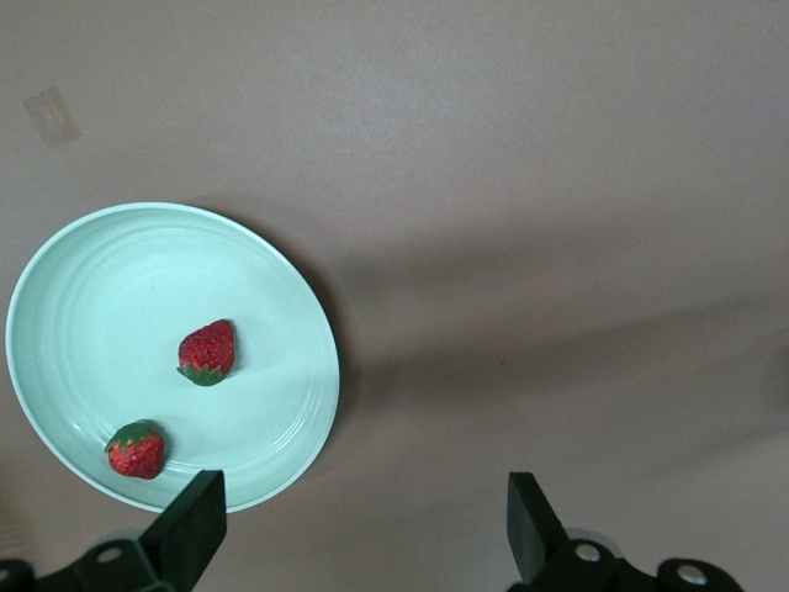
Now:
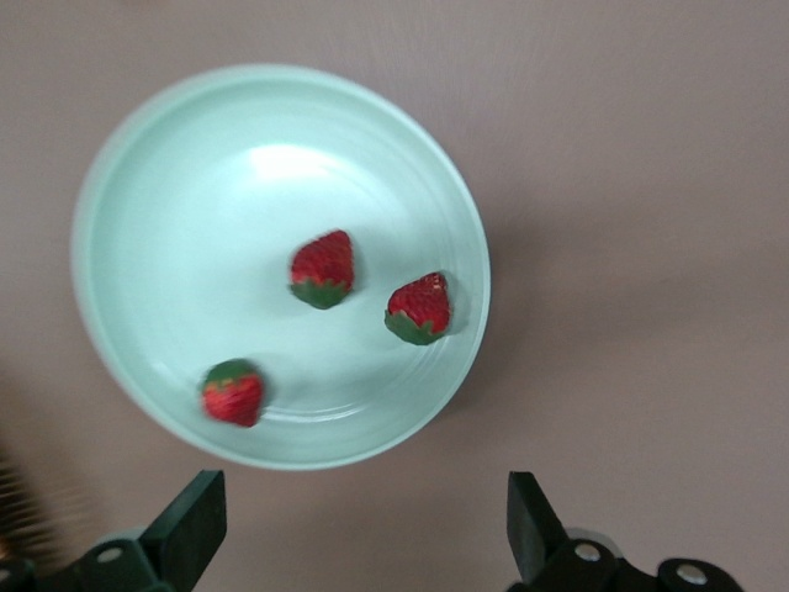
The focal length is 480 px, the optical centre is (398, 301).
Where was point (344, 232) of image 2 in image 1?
[226, 320]
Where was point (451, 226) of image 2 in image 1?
[312, 319]
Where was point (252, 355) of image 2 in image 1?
[157, 417]
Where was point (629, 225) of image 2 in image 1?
[468, 316]
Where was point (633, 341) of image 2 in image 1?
[479, 411]
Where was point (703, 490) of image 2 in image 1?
hidden
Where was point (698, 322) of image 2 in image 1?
[534, 396]
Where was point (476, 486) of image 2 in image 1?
[354, 530]
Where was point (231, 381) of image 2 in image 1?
[132, 443]
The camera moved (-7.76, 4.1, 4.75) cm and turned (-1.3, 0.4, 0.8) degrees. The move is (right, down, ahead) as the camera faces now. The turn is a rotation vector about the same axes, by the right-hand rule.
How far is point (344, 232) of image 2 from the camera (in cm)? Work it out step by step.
Same point in image 1: (226, 320)
Lens distortion: small
Without the rotation = (226, 320) rotated by (1.3, -0.4, -0.8) degrees = (223, 312)
Parallax in x = 223 - 344 = -121 px
Pixels from centre = 223 - 398 = -175 px
Depth = (focal length * move right - pixels from centre * move ahead) / parallax = (480 * (-7.76) - (-175) * 4.75) / (-121) = (-3724.8 - (-831.25)) / (-121) = -2893.55 / (-121) = 23.9 cm
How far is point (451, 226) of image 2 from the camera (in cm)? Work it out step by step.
Same point in image 1: (312, 319)
Lens distortion: small
Without the rotation = (312, 319) rotated by (1.3, -0.4, -0.8) degrees = (309, 309)
Parallax in x = 309 - 451 = -142 px
Pixels from centre = 309 - 398 = -89 px
Depth = (focal length * move right - pixels from centre * move ahead) / parallax = (480 * (-7.76) - (-89) * 4.75) / (-142) = (-3724.8 - (-422.75)) / (-142) = -3302.05 / (-142) = 23.3 cm
